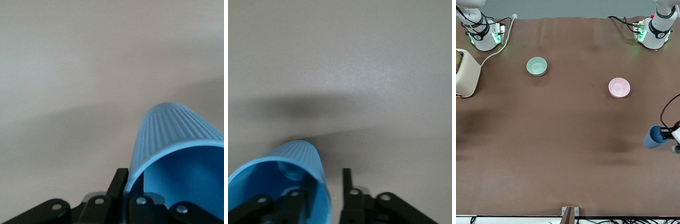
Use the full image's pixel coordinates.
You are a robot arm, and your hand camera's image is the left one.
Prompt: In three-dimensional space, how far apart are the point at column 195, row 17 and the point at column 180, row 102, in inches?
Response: approximately 5.1 in

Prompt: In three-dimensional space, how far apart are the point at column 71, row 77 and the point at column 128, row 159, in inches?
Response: approximately 6.1 in

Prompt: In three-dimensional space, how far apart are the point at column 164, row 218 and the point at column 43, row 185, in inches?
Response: approximately 12.9 in

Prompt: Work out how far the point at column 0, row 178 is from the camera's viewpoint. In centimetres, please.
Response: approximately 40.5 cm

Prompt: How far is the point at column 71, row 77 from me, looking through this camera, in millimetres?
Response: approximately 368 mm

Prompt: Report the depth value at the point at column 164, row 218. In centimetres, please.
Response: approximately 11.2 cm

